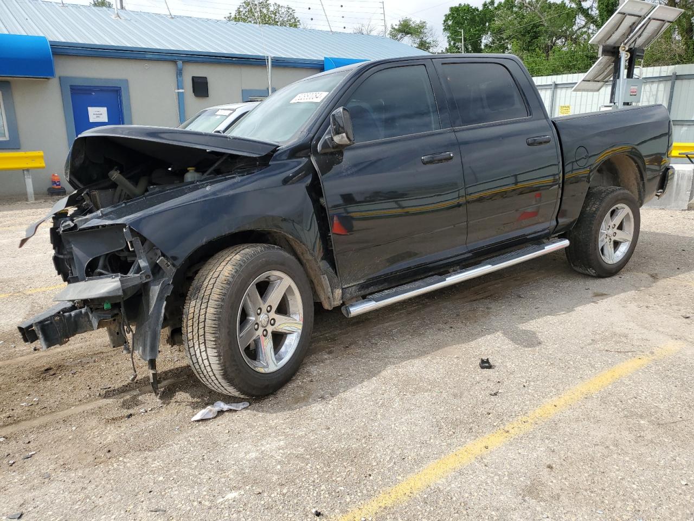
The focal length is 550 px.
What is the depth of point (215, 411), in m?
3.22
